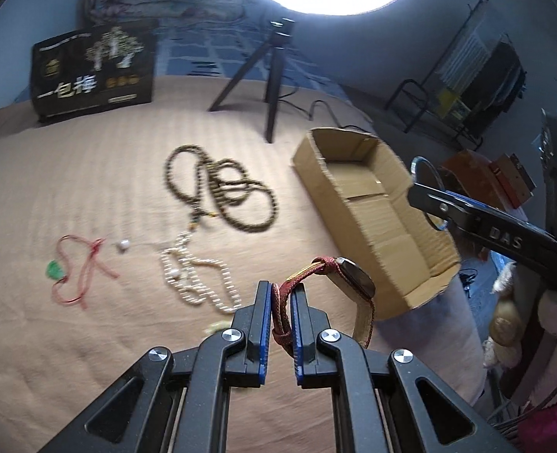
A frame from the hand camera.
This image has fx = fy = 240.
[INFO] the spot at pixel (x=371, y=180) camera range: 0.387 m
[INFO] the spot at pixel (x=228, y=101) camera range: 0.397 m
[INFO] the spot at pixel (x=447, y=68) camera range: 1.155 m
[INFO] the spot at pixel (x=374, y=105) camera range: 1.633 m
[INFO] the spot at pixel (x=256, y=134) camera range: 0.366 m
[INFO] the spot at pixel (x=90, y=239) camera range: 0.191 m
